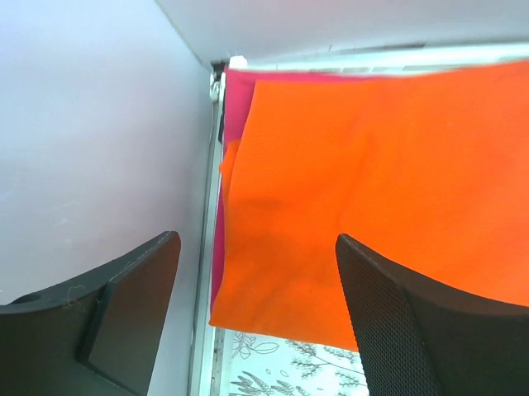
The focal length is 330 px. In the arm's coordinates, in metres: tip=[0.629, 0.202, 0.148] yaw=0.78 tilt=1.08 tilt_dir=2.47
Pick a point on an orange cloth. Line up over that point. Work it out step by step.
Orange cloth: at (408, 165)
Going straight down, the gripper lands at: (281, 248)
Offset right in the image ≈ 0.089 m
Offset up in the image ≈ 0.056 m
Image right, in the arm's axes = (cos(yaw), sin(yaw)) = (cos(0.78), sin(0.78)) = (0.711, 0.703)
Image up, in the arm's axes = (-sin(yaw), cos(yaw)) = (-0.703, 0.711)
Move = offset right × image right + offset up × image up = 0.089 × (0.711, 0.703) + 0.056 × (-0.703, 0.711) = (0.024, 0.102) m
Target = tip + move = (0.629, 0.202) + (0.024, 0.102) = (0.653, 0.304) m
Distance to move = √(0.024² + 0.102²) = 0.105 m
Lined up already (within 0.02 m)? 0.105 ≥ 0.02, so no
